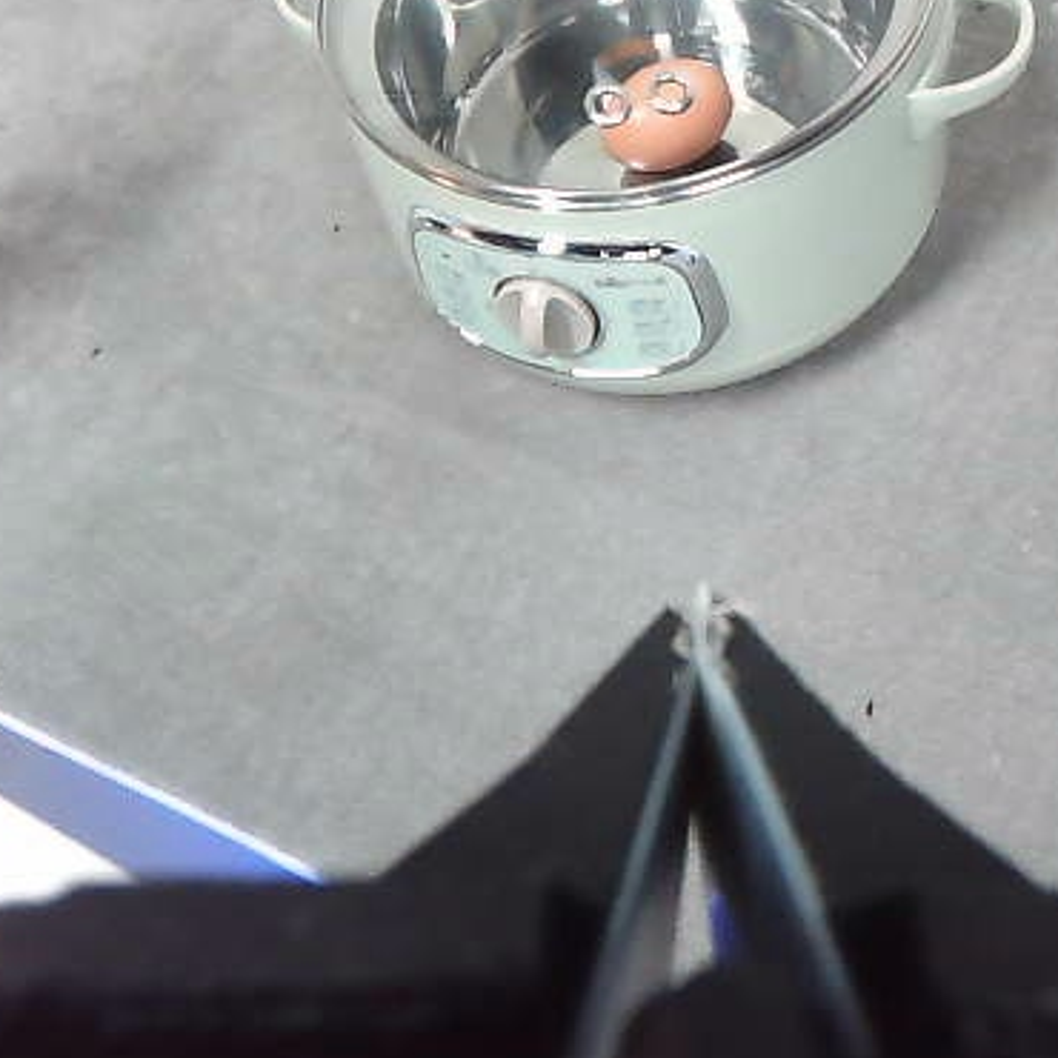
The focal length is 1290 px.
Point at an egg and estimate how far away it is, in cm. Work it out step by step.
Position in the image: (667, 115)
Opposite edges: (605, 147), (727, 86)
Apparent size = sqrt((727 - 605)^2 + (147 - 86)^2) = 136 px
True size ≈ 5.7 cm
Distance from the camera = focal length * true size / apparent size = 1290 * 5.7 / 136 = 54.1 cm
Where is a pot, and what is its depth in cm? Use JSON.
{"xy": [636, 253], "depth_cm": 44.5}
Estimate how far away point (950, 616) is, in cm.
47.8
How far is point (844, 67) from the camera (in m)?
0.55
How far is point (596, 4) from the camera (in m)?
0.57
